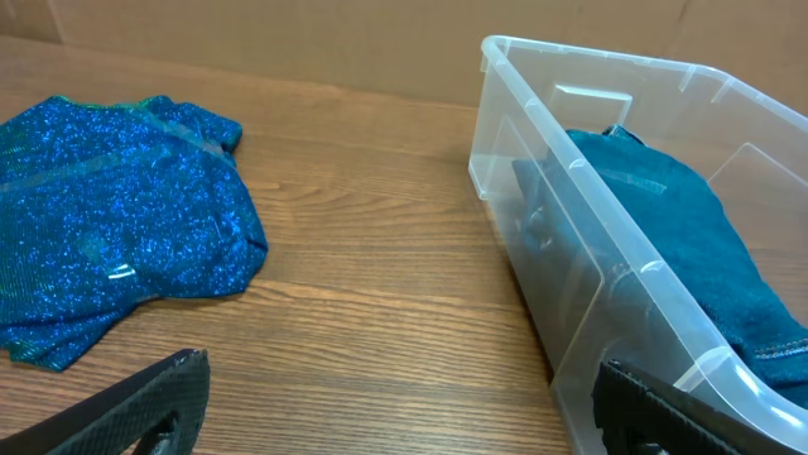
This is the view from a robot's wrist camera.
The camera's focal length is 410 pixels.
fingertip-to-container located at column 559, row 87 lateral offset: Right 16.2 centimeters
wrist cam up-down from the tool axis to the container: Up 1.6 centimeters
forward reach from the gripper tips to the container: 38.0 centimeters
